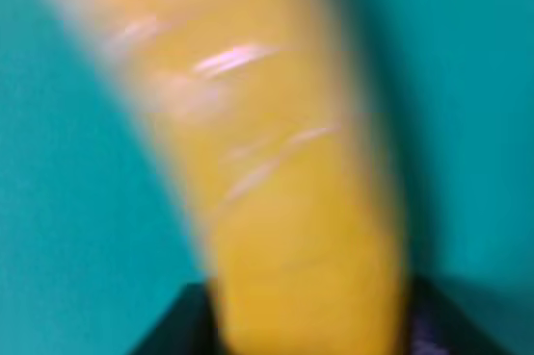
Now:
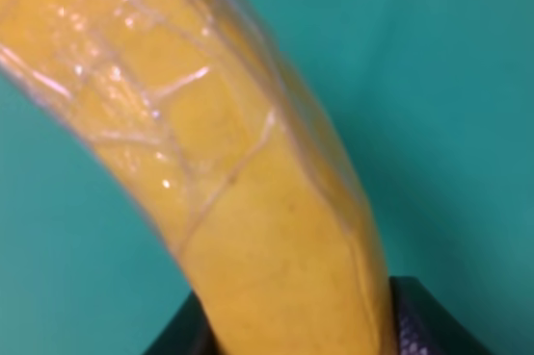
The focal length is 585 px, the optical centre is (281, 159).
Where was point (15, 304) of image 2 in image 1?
out of view
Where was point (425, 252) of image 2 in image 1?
out of view
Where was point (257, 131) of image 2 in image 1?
moved
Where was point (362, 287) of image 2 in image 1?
moved
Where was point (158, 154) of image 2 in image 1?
moved
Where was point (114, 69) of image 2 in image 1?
moved
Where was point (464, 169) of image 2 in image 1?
out of view
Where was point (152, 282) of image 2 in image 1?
out of view
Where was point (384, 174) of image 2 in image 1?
out of view
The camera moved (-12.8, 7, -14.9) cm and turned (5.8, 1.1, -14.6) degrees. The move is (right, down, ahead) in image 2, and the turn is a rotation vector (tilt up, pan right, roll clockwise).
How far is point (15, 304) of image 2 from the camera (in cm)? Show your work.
In image 1: out of view, so can't triangulate
Depth ≈ 31.7 cm
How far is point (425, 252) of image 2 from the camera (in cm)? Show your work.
In image 1: out of view, so can't triangulate
Depth ≈ 30.2 cm
